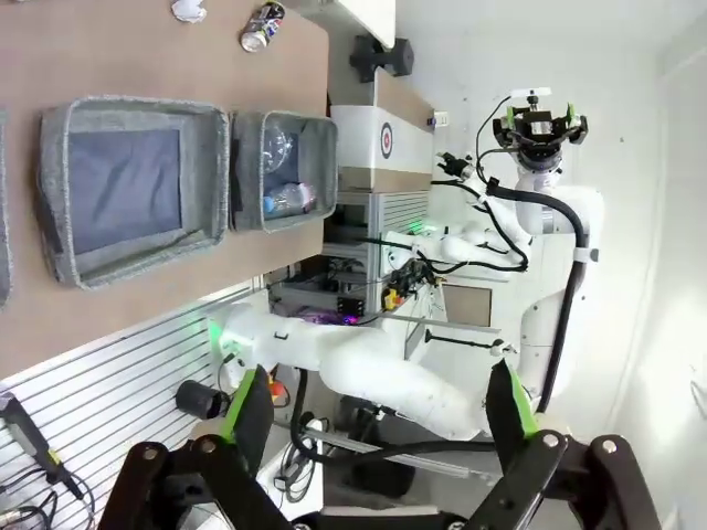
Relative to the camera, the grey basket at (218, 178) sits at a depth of 592 mm.
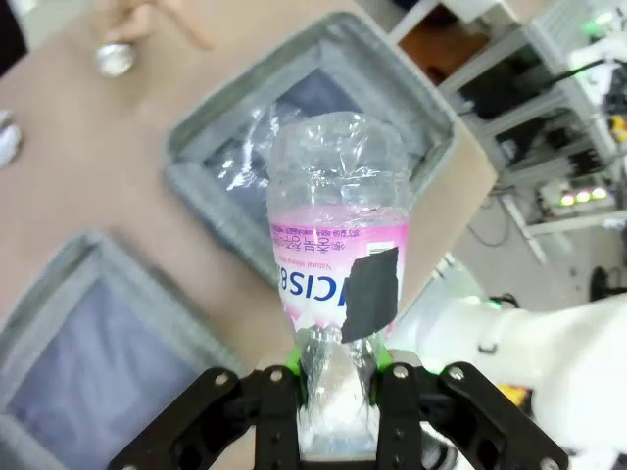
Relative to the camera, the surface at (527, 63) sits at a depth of 1420 mm.
